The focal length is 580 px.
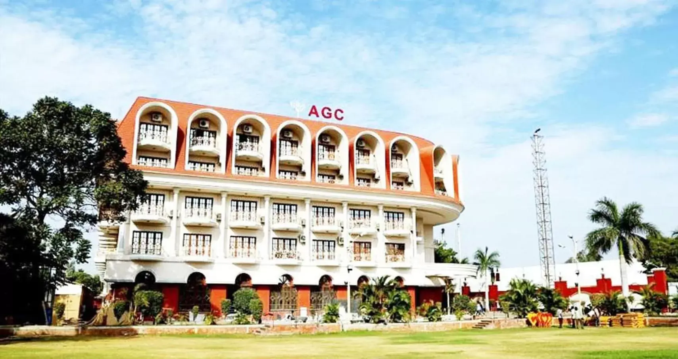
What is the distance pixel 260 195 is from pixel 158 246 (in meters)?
7.41

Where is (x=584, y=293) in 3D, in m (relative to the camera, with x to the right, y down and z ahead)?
(19.31, 8.97, 45.91)

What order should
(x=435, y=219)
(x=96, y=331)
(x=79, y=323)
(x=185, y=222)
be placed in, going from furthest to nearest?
(x=435, y=219)
(x=185, y=222)
(x=79, y=323)
(x=96, y=331)

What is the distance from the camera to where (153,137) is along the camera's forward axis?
38.6 meters

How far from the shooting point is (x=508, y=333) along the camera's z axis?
95.6 feet

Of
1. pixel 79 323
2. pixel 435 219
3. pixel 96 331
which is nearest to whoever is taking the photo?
pixel 96 331

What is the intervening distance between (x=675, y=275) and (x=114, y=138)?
49.7 metres

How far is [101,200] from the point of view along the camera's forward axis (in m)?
26.0

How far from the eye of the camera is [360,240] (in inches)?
1692

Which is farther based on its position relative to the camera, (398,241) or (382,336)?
(398,241)

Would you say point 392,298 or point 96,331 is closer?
point 96,331

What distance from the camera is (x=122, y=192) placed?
86.2ft

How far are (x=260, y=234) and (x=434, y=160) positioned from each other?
1593 centimetres

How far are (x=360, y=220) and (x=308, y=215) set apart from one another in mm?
4185

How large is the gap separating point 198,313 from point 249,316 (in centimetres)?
438

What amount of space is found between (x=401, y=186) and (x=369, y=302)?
50.4ft

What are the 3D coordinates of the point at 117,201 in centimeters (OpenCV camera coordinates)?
(-996, 101, 2623)

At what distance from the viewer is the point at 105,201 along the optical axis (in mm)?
26031

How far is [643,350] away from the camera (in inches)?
720

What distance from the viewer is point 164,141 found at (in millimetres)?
38781

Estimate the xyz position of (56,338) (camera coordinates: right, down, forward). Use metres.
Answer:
(-11.66, 6.56, 24.06)

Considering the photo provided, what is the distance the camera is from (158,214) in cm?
3728

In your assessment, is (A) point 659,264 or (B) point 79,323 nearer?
(B) point 79,323
